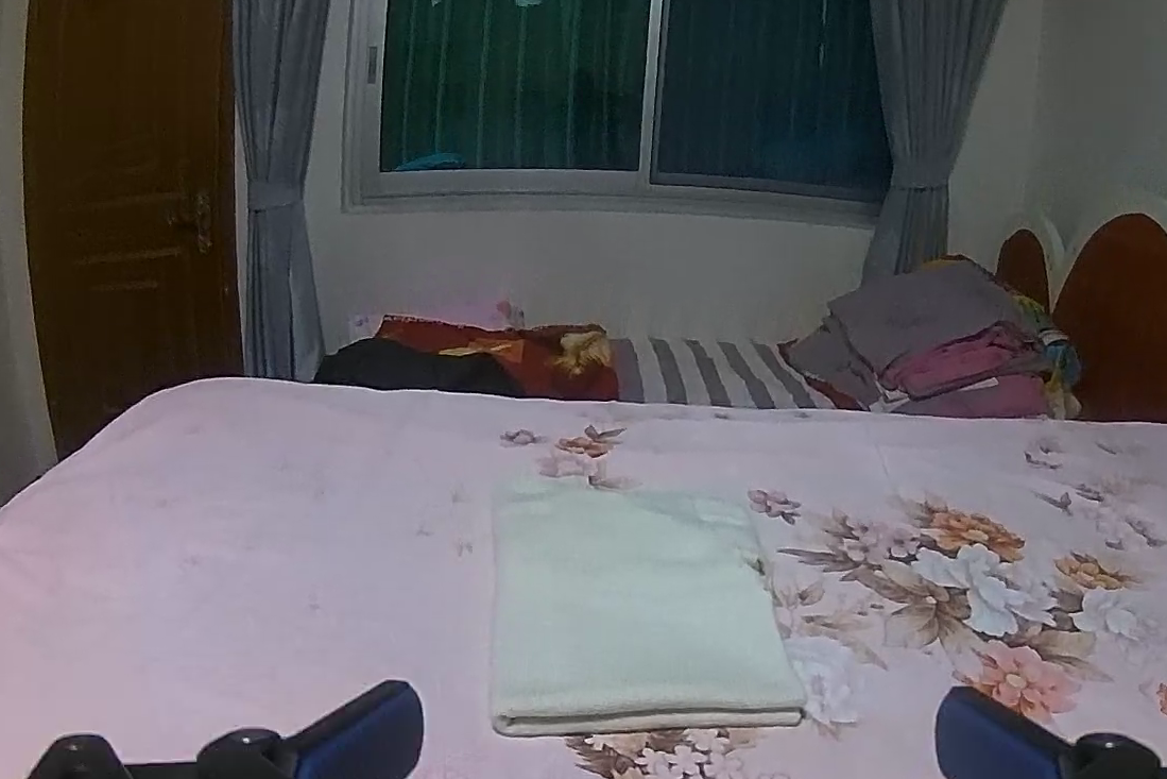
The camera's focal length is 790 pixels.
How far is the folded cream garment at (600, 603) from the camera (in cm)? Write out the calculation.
Real size: about 16.8 cm
Endpoints: (494, 607), (772, 598)
Size in pixels = sqrt((772 - 494)^2 + (607 - 598)^2) = 278 px
Distance = focal length * real size / size in pixels = 790 * 16.8 / 278 = 47.7 cm
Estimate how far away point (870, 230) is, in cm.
219.8
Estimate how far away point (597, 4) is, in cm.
186.7
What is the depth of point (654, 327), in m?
2.227
